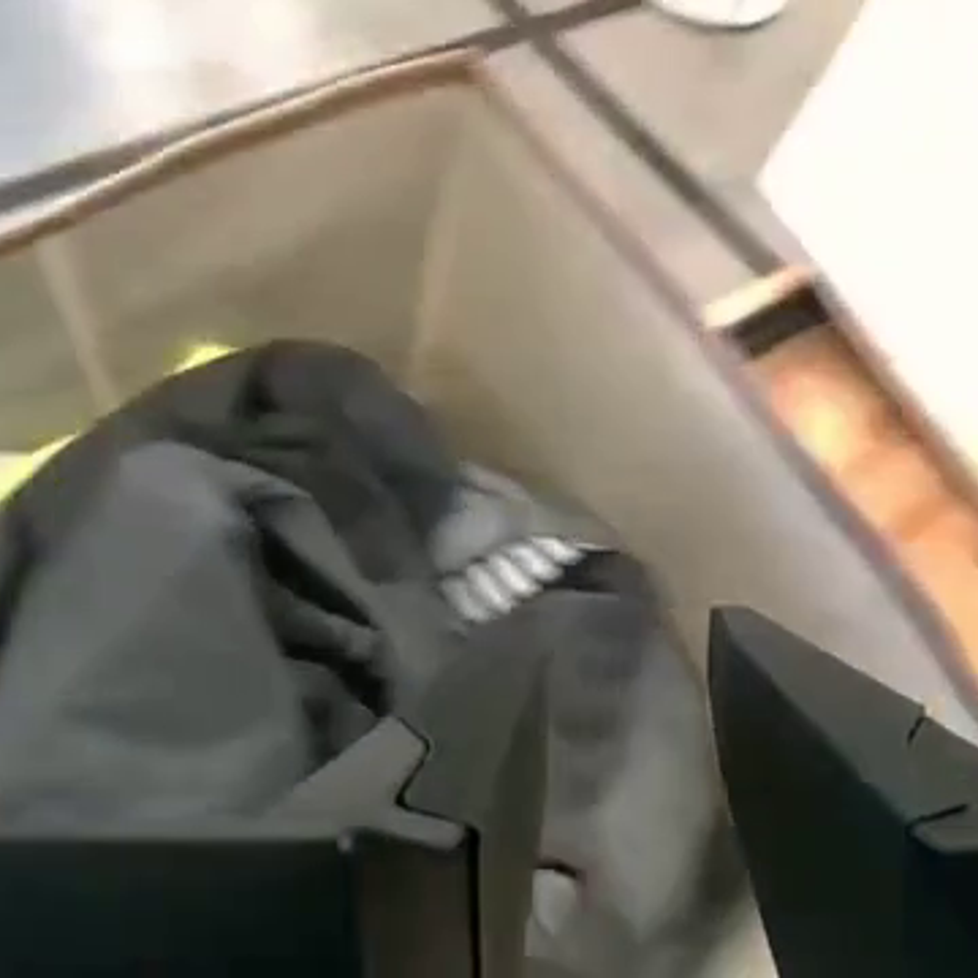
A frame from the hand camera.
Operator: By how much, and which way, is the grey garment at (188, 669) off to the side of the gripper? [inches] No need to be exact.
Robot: left: 4 in
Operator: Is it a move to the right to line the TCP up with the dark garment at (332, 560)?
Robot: no
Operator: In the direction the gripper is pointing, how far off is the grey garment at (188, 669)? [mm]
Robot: 91 mm
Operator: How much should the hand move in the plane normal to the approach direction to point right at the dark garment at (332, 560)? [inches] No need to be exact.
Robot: left: 3 in / down: 2 in
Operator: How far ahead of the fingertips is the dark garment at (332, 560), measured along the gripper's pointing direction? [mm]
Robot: 128 mm
